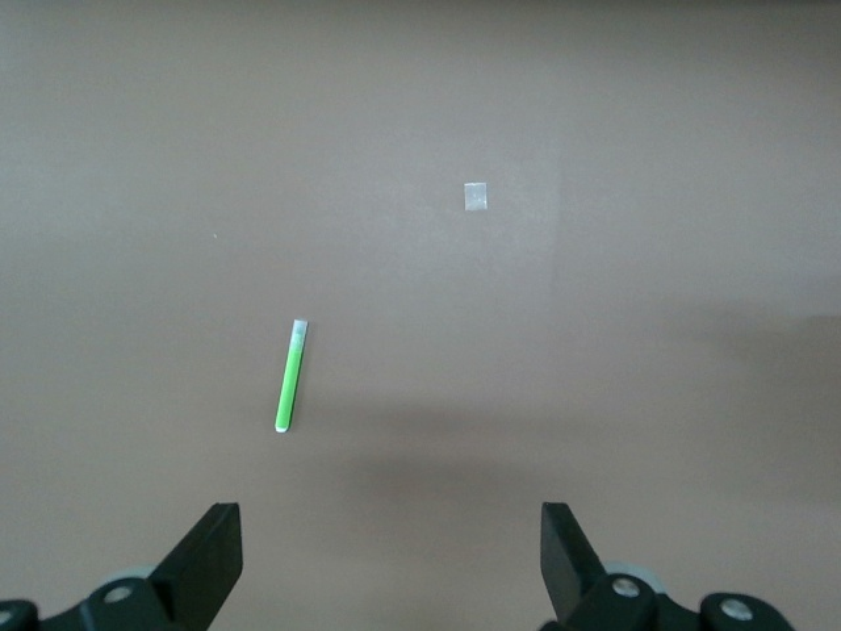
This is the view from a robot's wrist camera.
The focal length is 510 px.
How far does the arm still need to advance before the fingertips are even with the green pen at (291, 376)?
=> Looks like 40.6 centimeters.
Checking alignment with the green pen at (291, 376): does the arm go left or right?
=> Left!
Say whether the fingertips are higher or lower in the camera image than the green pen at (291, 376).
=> In the camera image, the fingertips appear lower than the green pen at (291, 376).
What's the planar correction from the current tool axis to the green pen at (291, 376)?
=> Shift 14.0 centimeters to the left and 3.6 centimeters down.
